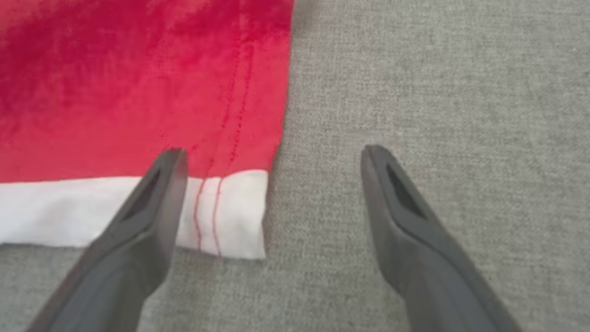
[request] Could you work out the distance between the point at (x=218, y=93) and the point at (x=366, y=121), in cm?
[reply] 5
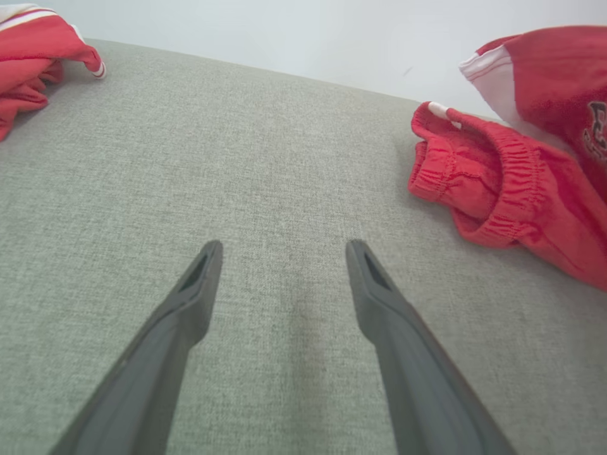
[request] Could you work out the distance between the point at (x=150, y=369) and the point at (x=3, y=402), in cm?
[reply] 9
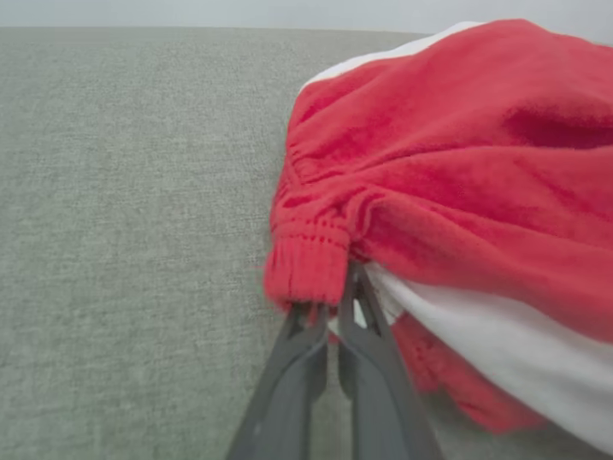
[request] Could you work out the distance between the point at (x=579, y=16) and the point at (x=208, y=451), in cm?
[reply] 74
